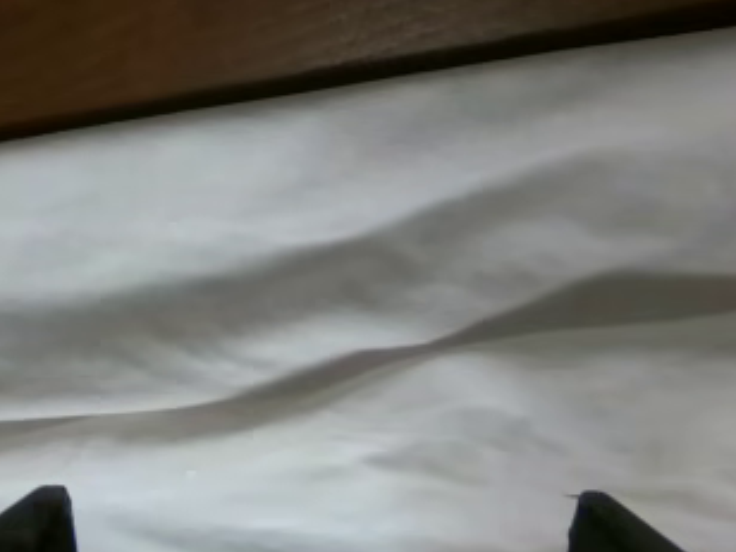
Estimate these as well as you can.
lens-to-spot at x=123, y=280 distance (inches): 8
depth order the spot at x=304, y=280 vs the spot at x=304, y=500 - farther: spot at x=304, y=500
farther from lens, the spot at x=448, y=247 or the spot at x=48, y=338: spot at x=48, y=338
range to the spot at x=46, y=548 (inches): 3
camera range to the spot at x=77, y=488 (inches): 10
